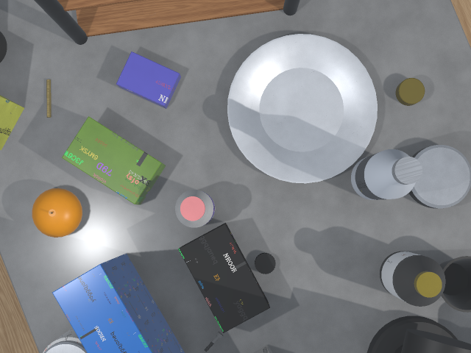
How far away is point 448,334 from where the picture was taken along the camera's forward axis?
1062mm

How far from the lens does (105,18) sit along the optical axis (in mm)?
1107

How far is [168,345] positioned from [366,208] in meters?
0.33

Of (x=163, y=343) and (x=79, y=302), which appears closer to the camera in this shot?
(x=79, y=302)

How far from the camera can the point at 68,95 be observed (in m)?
1.11

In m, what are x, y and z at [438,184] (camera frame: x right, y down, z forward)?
(0.269, 0.011, 1.070)

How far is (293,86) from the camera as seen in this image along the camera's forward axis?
1106mm

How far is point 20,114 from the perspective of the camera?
3.637 feet

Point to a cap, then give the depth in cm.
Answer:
(265, 263), 108.8 cm

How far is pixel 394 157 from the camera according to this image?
936mm

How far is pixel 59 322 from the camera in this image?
109.8 cm

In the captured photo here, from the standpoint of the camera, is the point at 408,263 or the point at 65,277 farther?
the point at 65,277

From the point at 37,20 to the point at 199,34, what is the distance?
22.5 centimetres

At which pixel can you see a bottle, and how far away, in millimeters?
[413,278], 967 millimeters

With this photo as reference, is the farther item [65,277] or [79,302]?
[65,277]

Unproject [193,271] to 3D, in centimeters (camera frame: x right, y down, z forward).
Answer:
(-5.4, 12.0, 102.5)

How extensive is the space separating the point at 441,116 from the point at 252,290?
35.7 centimetres

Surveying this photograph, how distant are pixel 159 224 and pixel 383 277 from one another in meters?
0.31

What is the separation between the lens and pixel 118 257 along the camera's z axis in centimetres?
102.5
